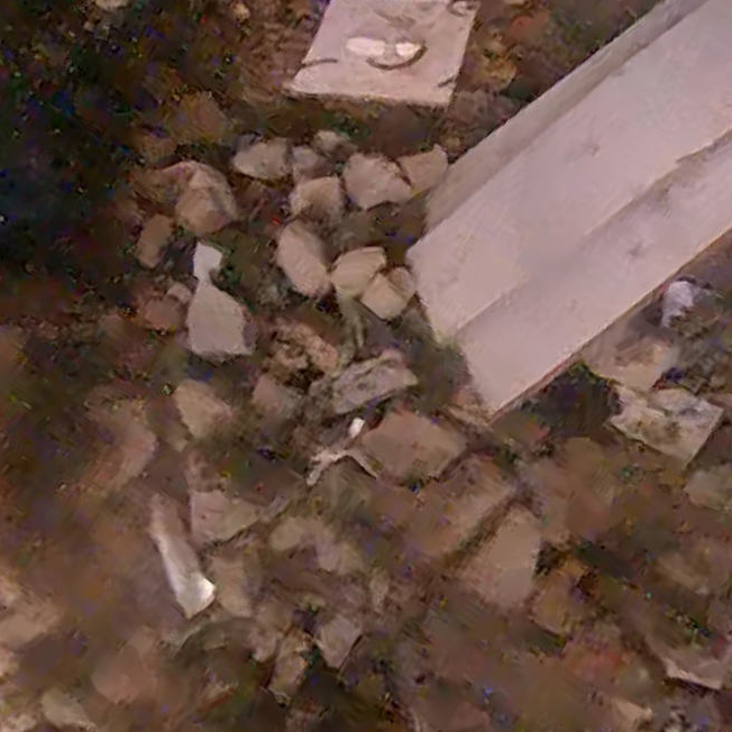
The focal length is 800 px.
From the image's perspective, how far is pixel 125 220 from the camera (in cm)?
68.1

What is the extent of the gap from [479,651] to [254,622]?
5.14 inches

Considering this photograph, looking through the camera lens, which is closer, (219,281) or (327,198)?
(219,281)

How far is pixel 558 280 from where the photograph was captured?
55.3 centimetres

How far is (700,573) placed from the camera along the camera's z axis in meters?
0.50

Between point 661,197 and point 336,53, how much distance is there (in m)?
0.45

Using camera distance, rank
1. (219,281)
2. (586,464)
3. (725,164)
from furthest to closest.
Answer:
(219,281), (586,464), (725,164)

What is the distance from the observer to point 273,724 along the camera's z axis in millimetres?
464

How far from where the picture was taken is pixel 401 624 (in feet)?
1.60

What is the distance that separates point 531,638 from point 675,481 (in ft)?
0.48

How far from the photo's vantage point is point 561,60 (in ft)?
2.53

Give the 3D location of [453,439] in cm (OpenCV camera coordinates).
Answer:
(5.6, 4.6, 53.1)

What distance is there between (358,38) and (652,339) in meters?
0.47

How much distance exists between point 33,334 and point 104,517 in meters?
0.14

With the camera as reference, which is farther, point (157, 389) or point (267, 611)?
point (157, 389)

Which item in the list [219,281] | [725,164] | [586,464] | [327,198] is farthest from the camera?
[327,198]

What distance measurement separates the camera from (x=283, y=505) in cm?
52.7

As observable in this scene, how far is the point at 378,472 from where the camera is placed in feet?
1.75

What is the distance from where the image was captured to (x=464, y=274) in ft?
1.97

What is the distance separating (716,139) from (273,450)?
35.2cm

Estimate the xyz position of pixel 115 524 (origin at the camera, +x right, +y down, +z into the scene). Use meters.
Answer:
(-0.154, 0.096, 0.507)

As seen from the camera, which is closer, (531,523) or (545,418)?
(531,523)

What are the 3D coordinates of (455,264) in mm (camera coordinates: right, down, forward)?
(68, -79, 612)
